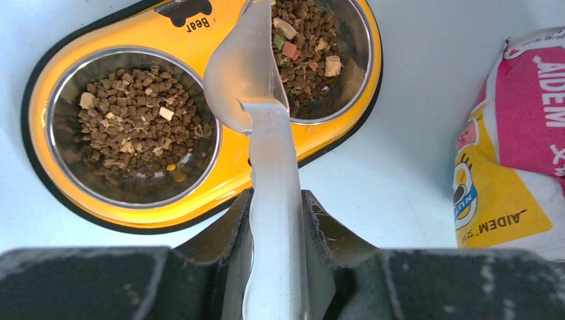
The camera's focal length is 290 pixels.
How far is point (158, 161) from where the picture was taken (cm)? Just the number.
28
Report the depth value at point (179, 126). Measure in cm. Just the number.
27
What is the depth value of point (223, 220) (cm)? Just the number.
10
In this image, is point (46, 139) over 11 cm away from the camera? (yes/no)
yes
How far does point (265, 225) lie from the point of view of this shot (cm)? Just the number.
12
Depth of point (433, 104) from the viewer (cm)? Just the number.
37
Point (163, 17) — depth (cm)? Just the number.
24
